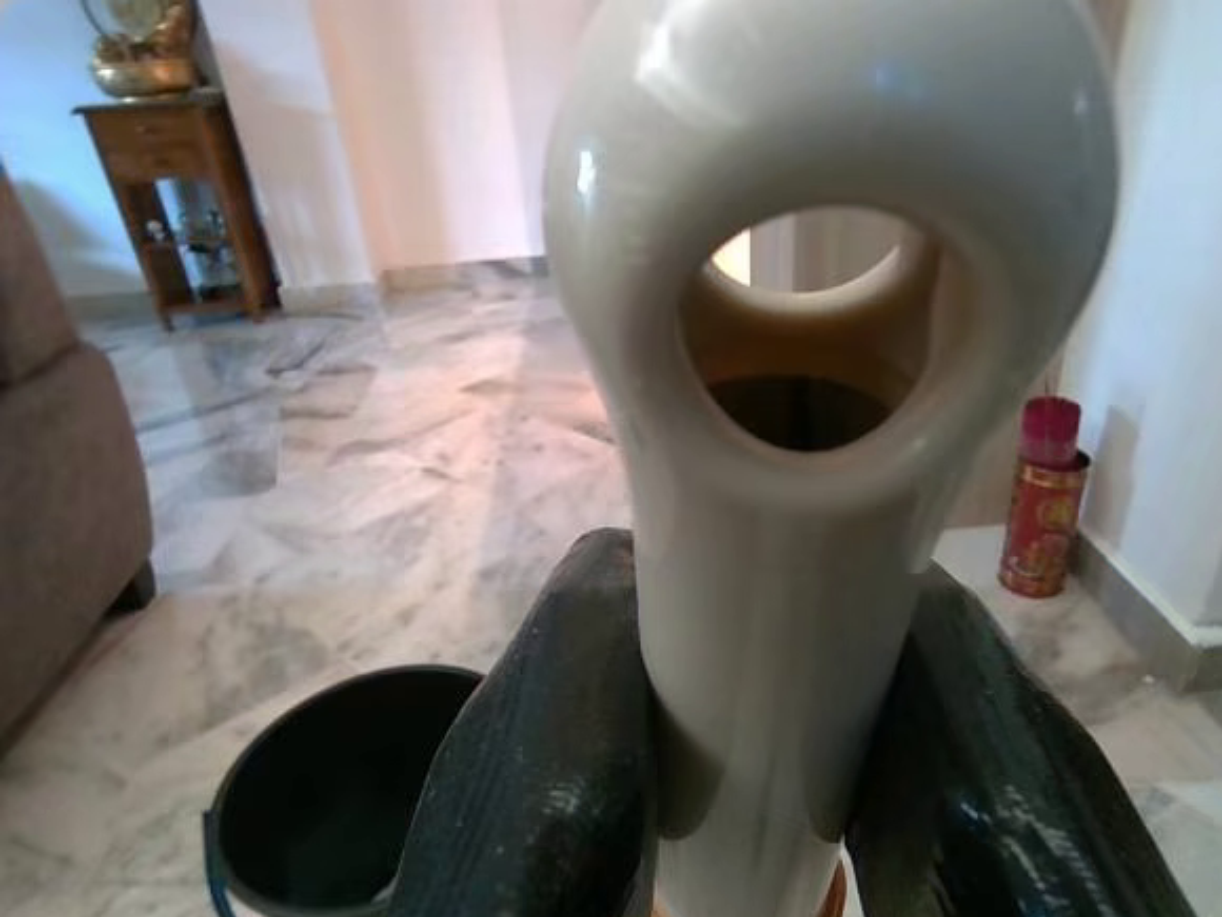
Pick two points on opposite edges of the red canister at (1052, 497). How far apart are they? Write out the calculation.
True span ≈ 9.0 cm
Endpoints: (1012, 492), (1078, 501)
Span in the image = √((1078 − 1012)² + (501 − 492)²) = 67 px
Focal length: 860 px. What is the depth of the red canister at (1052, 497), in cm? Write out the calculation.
Depth = focal length × true span / span in the image = 860 × 9.0 / 67 = 115.5 cm
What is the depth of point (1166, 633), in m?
1.12
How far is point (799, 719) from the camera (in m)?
0.07
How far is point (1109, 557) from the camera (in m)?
1.24
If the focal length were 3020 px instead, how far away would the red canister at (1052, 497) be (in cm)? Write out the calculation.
Depth = focal length × true span / span in the image = 3020 × 9.0 / 67 = 405.7 cm
